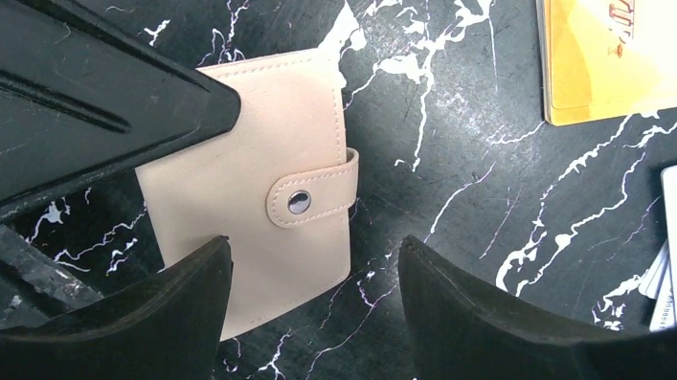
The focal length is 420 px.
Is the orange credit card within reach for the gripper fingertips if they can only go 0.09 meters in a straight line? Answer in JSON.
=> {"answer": false}
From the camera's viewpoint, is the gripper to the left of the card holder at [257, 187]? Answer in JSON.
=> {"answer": false}
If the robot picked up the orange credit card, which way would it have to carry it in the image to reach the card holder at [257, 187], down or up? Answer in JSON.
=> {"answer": "down"}
